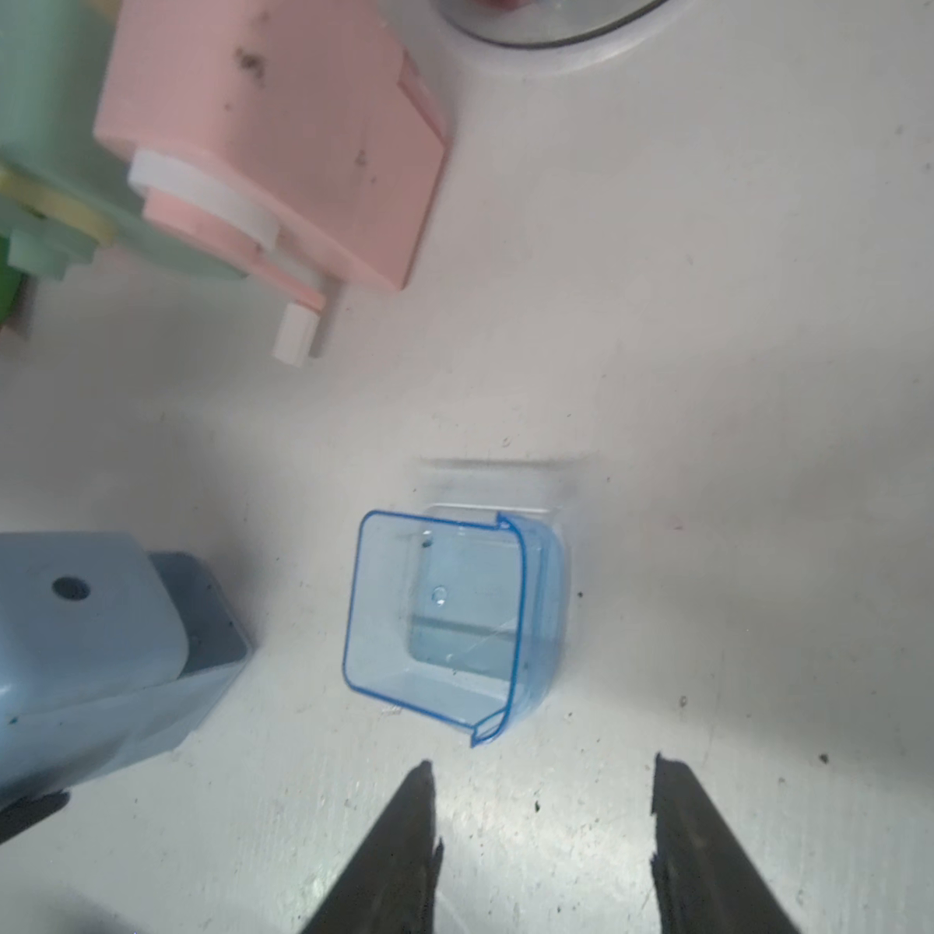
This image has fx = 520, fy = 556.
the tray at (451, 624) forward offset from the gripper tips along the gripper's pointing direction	3 inches
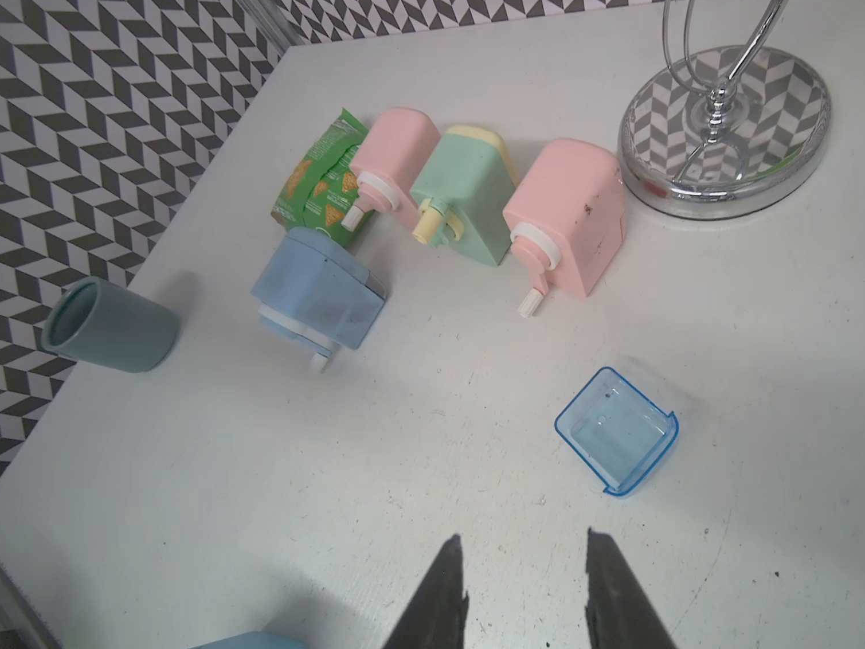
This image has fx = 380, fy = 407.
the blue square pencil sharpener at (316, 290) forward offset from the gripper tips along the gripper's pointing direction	8 inches
